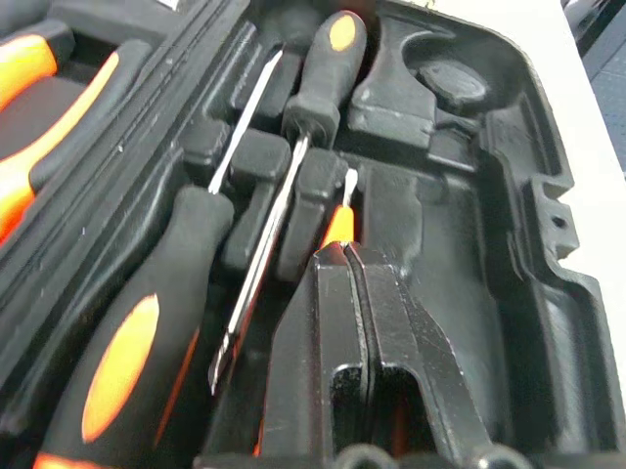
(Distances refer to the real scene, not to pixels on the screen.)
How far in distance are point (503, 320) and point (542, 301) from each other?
1.5 centimetres

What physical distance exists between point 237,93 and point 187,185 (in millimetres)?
53

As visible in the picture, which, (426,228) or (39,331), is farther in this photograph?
(426,228)

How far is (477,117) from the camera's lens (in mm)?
169

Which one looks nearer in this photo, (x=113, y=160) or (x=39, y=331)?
(x=39, y=331)

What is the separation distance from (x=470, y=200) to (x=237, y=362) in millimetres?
111

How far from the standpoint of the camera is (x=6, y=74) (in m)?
0.129

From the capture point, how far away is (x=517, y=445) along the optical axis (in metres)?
0.103

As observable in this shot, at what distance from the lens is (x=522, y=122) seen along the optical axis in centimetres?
16.2

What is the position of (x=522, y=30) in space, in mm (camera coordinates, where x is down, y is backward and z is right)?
(-144, -266, 146)

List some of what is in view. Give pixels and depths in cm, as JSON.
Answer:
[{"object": "slim orange tester screwdriver", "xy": [338, 223], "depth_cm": 11.5}]

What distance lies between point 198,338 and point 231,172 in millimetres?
53

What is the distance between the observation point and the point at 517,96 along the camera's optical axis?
0.573ft

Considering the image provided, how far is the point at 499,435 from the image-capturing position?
4.20 inches

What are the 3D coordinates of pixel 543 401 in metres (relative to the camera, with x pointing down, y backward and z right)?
(0.044, -0.102, 0.062)

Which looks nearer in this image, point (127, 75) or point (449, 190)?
point (127, 75)

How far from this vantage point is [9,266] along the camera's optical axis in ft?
0.291

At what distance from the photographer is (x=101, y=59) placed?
155mm
